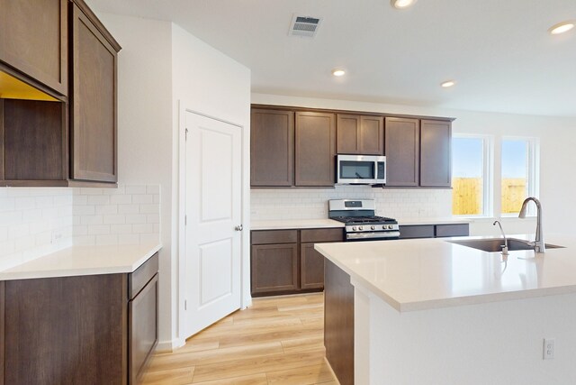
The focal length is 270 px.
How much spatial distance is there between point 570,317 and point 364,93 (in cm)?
313

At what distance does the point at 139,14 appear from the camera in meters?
2.14

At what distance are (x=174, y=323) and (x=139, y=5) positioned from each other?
2.48 metres

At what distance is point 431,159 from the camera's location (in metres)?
4.06

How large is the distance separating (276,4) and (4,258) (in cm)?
233

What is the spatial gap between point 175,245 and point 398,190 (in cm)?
339

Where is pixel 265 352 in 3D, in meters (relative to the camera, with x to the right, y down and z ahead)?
(-0.18, 1.29, 2.21)

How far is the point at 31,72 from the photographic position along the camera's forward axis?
4.17ft

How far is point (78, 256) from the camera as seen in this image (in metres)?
1.79

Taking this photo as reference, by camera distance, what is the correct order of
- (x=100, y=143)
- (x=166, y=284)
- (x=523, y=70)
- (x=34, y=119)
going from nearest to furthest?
(x=34, y=119) < (x=100, y=143) < (x=166, y=284) < (x=523, y=70)

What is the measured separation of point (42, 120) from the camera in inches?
60.5

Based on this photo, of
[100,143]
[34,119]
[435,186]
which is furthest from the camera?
[435,186]

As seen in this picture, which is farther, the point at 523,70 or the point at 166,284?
the point at 523,70

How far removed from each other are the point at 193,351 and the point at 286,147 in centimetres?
244

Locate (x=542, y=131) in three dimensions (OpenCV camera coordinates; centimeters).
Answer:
(451, -108, 485)

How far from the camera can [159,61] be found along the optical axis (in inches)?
86.7

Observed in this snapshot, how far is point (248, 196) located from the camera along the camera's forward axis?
3064 millimetres

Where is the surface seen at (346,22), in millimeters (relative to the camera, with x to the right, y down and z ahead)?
(476, -1366, 2209)

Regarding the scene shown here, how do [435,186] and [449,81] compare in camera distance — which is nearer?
[449,81]

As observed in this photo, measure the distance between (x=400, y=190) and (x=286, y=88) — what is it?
2.34 metres

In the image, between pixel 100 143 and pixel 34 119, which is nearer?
pixel 34 119

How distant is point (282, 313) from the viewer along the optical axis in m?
2.92

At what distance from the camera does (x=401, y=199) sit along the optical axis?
432 centimetres
